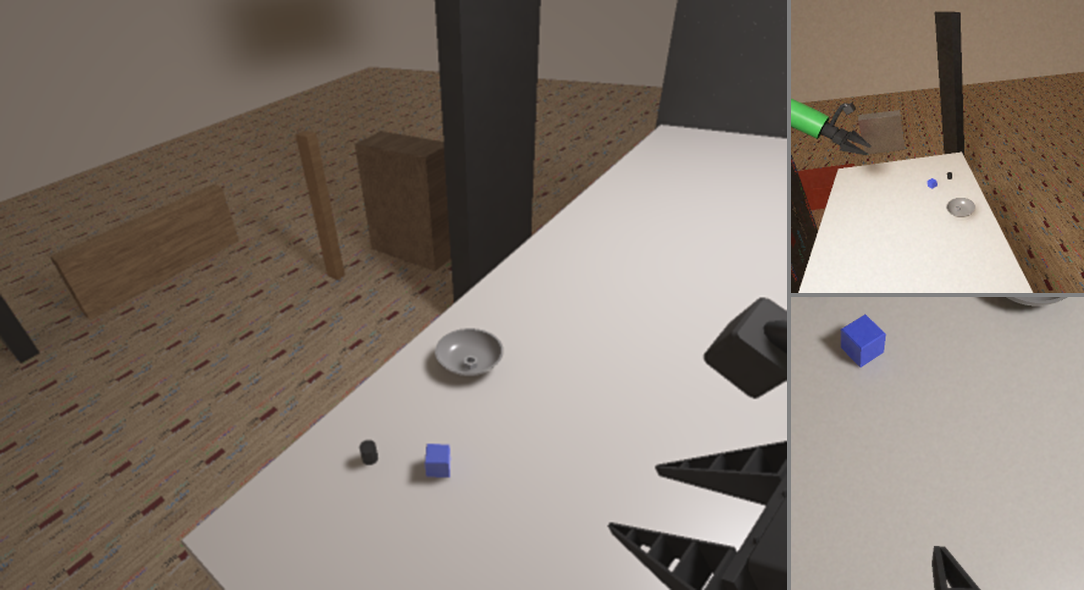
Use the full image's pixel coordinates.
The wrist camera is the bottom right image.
1. The point at x=879, y=587 and the point at x=1014, y=436: which is further from the camera?
The point at x=1014, y=436 is further.
2. The point at x=918, y=330 and the point at x=1025, y=544: which is further from the camera?
The point at x=918, y=330 is further.
3. The block at x=862, y=340 and the point at x=801, y=548: which is further from the camera?
The block at x=862, y=340 is further.
